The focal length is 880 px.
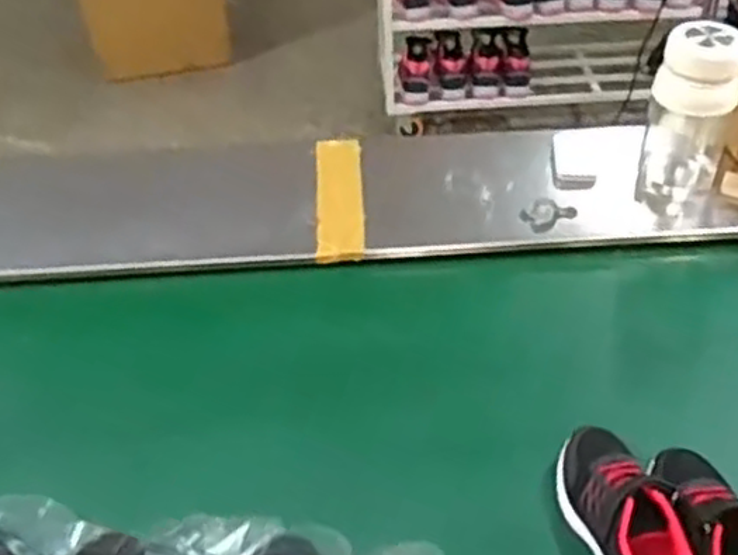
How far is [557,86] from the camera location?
2153 millimetres

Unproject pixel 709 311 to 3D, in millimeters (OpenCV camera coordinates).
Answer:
(378, 37, 952)

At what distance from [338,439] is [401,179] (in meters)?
0.337

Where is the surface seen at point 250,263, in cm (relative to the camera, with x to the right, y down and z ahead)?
(-13.7, -1.6, 103.5)

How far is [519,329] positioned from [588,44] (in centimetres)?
136.4

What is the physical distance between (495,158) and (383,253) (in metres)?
0.217

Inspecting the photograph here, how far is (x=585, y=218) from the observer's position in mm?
1056

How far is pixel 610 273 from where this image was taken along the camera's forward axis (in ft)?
3.297

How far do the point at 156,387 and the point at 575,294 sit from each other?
498 mm

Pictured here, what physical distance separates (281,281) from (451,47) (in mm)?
1205

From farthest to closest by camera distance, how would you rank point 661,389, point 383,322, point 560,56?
point 560,56 > point 383,322 > point 661,389

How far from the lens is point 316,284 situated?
1030 millimetres

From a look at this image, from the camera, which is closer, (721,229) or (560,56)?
(721,229)

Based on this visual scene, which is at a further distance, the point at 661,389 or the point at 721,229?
the point at 721,229

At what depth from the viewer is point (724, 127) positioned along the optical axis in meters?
1.080

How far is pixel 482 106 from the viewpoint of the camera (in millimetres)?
2167

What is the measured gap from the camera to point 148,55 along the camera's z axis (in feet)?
7.264

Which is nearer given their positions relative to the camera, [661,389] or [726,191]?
[661,389]

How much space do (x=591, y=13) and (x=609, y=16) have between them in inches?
1.74

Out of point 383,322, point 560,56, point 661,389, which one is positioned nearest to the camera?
point 661,389

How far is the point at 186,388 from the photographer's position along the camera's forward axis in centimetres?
103.4

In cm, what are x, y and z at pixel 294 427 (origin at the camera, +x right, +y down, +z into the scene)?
(-8.7, 17.6, 102.8)

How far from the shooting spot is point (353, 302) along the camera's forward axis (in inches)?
40.36
